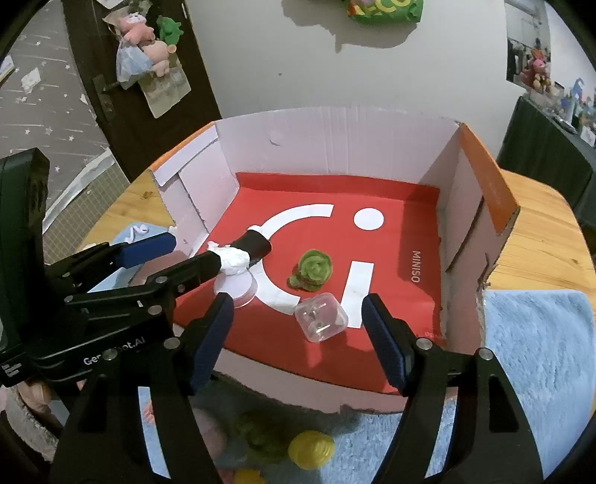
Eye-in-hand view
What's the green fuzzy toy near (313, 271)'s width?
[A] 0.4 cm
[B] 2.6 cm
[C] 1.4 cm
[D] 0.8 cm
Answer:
[B] 2.6 cm
